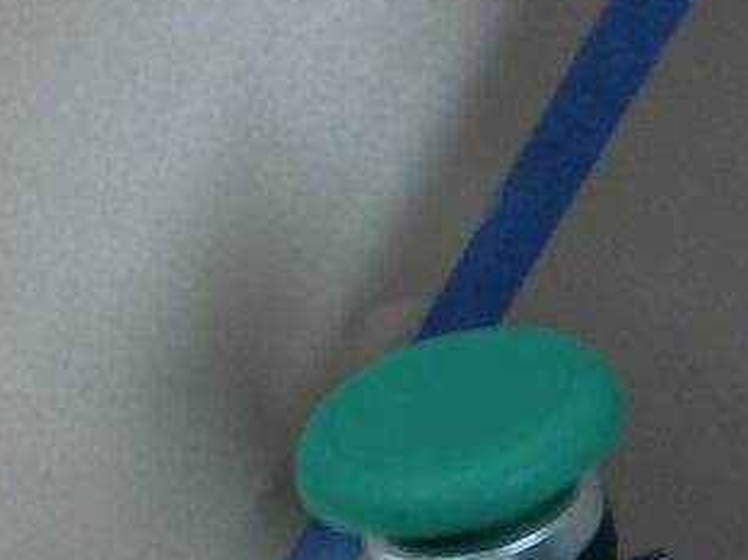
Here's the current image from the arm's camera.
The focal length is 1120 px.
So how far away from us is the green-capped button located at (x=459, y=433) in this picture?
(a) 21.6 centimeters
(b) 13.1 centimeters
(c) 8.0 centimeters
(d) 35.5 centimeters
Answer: (b) 13.1 centimeters
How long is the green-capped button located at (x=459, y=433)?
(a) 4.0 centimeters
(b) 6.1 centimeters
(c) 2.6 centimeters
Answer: (a) 4.0 centimeters
